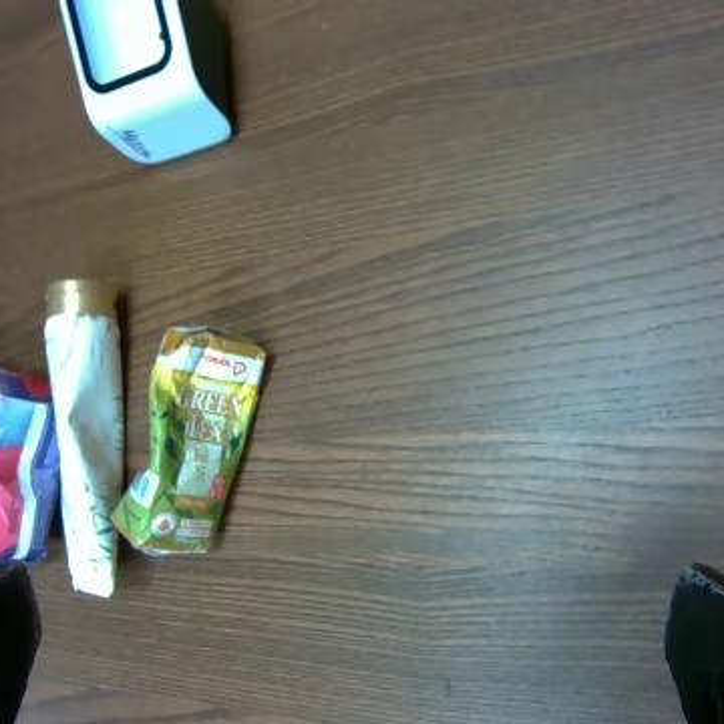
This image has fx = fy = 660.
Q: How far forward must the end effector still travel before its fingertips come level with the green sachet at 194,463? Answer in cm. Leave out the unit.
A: 25.6
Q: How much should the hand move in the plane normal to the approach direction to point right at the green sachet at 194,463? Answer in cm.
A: left by 9.4, then down by 14.7
